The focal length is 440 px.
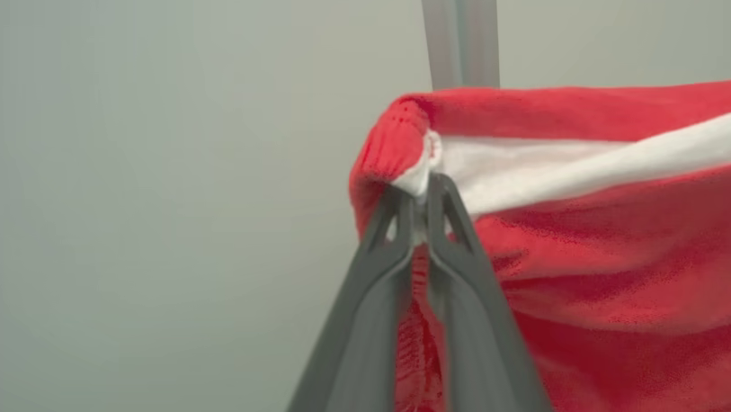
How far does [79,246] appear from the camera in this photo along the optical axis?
30.4 centimetres

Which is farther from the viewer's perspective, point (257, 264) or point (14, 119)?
point (257, 264)

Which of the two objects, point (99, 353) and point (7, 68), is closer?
point (7, 68)

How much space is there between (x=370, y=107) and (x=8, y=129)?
0.225 metres

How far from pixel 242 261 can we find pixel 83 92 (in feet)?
0.545

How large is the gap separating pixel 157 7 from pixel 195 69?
0.041 meters

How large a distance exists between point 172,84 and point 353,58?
12.1 cm

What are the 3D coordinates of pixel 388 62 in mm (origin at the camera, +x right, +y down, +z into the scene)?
(18, -109, 328)

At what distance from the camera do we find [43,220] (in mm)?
285

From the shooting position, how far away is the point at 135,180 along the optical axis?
0.973ft

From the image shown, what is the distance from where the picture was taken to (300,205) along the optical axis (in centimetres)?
36.2

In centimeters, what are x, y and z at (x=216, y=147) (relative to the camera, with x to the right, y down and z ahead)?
(-10.1, -4.0, 30.7)

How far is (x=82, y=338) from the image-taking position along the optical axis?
34.3 centimetres

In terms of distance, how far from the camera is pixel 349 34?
0.305 metres

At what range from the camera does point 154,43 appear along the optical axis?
266mm

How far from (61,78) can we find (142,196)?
8.5 cm

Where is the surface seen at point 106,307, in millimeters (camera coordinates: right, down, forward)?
(-186, 73, 338)

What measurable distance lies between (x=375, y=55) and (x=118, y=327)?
28.2cm

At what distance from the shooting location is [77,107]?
265 mm

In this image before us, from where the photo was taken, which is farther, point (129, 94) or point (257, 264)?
point (257, 264)

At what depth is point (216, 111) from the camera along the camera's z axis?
0.966 feet
